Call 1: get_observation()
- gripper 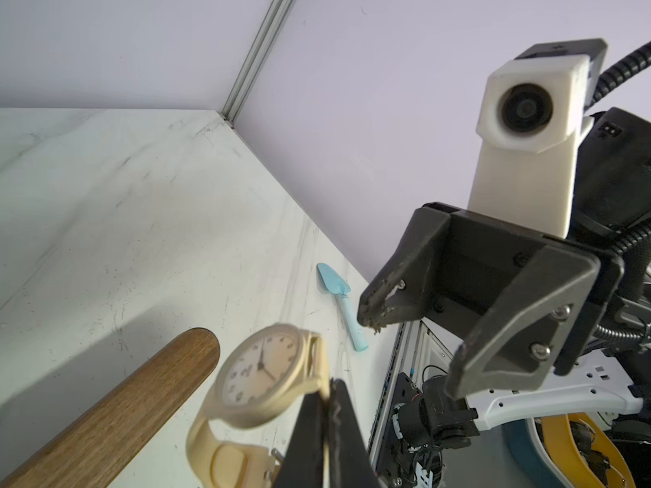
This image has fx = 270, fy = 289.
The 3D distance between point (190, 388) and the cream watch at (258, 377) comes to 236 mm.
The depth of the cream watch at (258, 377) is 82 mm.
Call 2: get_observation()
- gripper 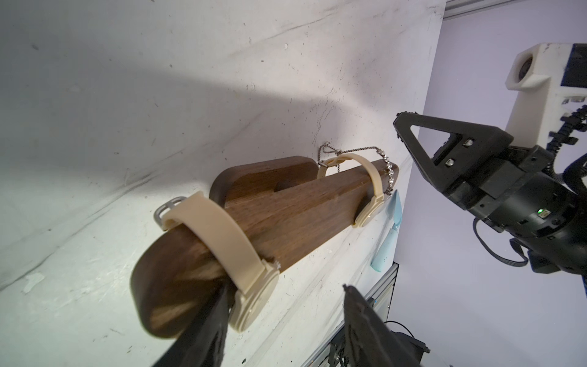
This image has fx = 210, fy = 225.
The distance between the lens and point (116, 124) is 121 mm.
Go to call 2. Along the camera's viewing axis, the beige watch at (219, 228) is 84 mm out.
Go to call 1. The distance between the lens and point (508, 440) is 681 mm.
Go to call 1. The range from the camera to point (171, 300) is 383 mm.
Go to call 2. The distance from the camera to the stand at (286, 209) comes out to 114 mm.
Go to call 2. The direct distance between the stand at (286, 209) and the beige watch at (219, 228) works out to 41 mm.
